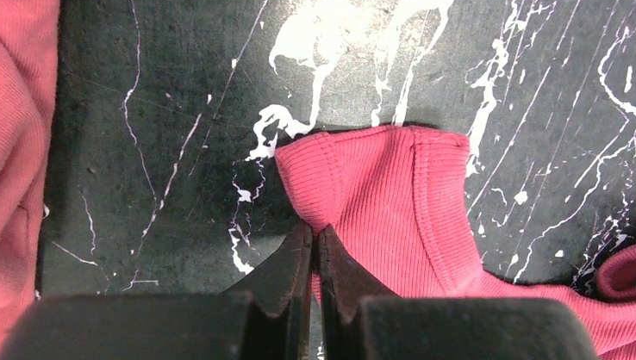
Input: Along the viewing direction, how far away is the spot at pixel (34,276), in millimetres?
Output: 136
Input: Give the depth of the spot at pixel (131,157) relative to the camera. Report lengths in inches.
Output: 5.1
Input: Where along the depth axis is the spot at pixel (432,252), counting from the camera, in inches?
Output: 6.0
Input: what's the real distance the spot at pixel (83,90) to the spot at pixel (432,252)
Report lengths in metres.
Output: 0.139
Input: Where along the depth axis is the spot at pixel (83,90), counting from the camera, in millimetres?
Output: 118
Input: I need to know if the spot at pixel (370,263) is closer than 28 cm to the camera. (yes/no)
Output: Yes
